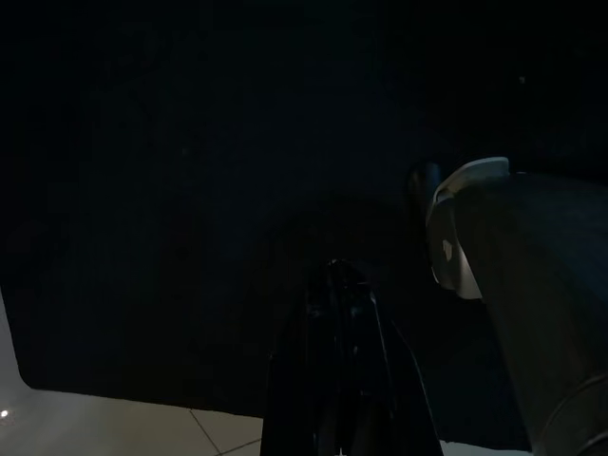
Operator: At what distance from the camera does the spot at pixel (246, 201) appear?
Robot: 620 mm.
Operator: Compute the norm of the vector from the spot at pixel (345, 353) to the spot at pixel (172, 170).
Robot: 616 mm.
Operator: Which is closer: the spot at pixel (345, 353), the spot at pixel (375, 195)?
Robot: The spot at pixel (345, 353).
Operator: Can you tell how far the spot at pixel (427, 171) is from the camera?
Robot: 574 mm.
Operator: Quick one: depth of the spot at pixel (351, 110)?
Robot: 573 mm.
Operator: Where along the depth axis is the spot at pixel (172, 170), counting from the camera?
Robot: 631 mm.
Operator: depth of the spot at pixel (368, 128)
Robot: 577 mm.
